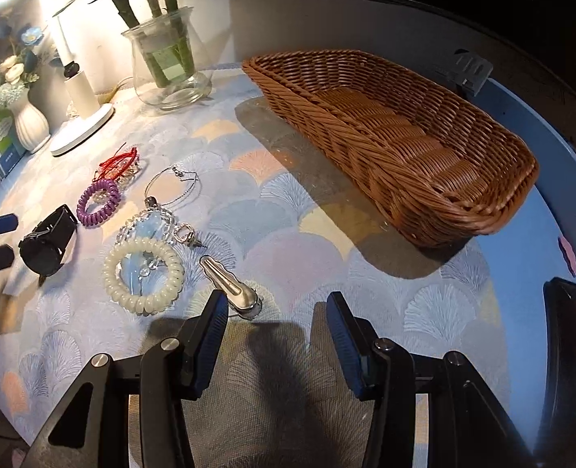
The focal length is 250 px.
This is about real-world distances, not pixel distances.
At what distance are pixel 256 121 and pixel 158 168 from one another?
0.124 m

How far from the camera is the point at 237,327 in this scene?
134 mm

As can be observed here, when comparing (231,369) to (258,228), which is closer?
(231,369)

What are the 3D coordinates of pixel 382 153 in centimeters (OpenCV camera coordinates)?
(5.0, -4.2, 12.0)

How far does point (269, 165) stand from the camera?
0.218 metres

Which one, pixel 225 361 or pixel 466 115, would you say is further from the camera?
pixel 466 115

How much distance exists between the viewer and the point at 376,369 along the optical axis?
6.9 centimetres

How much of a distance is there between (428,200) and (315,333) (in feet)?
0.298

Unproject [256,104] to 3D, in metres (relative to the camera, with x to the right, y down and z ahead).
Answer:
(-0.041, -0.172, 0.300)

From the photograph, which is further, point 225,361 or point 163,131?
point 163,131

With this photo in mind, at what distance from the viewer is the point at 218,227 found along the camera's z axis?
177 millimetres

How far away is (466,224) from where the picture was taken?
0.304 ft

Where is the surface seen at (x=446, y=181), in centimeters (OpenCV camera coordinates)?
(13.8, -4.5, 18.2)

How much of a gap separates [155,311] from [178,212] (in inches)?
3.37

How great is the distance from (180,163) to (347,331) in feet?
0.729

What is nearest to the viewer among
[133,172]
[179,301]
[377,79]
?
[179,301]

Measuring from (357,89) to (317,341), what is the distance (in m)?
0.326

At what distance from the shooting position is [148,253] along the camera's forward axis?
0.165m

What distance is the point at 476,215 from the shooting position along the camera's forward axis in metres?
0.092

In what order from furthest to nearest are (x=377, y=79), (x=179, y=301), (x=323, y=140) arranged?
(x=377, y=79)
(x=323, y=140)
(x=179, y=301)

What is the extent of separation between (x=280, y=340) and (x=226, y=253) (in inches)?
2.68

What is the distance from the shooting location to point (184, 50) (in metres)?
0.271

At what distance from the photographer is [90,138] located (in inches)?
12.25
